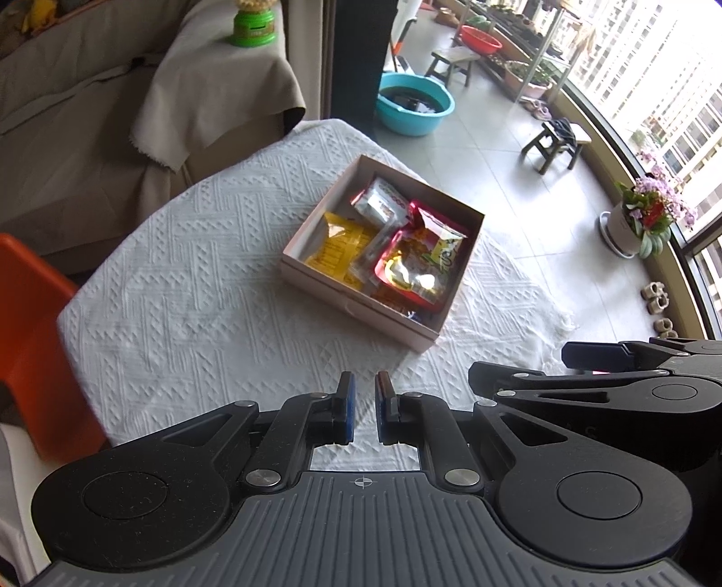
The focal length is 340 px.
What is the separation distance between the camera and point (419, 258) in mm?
411

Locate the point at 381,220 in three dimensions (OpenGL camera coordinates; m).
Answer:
(0.026, 0.102, -0.428)

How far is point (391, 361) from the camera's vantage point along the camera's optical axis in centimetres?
40.6

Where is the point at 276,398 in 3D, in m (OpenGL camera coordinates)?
(-0.099, -0.115, -0.370)

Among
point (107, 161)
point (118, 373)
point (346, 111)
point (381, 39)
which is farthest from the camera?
point (346, 111)

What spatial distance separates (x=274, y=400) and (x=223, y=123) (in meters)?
0.537

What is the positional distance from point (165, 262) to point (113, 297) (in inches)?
3.77

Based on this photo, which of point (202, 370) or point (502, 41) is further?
point (502, 41)

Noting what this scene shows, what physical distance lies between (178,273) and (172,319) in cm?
6.8

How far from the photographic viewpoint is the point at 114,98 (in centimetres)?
65.6

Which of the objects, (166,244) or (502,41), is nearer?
(166,244)

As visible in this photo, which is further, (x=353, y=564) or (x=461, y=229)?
(x=461, y=229)

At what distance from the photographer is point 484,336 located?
0.436 meters

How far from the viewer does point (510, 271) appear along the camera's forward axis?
0.486 m

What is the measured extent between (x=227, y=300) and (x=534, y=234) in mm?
1272

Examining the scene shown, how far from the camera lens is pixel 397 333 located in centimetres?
39.0

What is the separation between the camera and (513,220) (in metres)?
1.282

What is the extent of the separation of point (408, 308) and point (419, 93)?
4.705ft

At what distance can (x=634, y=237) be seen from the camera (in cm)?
116.2

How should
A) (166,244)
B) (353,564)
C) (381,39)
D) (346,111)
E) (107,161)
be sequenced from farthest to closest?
(346,111), (381,39), (107,161), (166,244), (353,564)

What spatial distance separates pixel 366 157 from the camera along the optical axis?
0.450m

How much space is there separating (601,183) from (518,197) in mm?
755

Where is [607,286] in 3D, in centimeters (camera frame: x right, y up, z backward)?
(110.5, 5.3, -122.3)
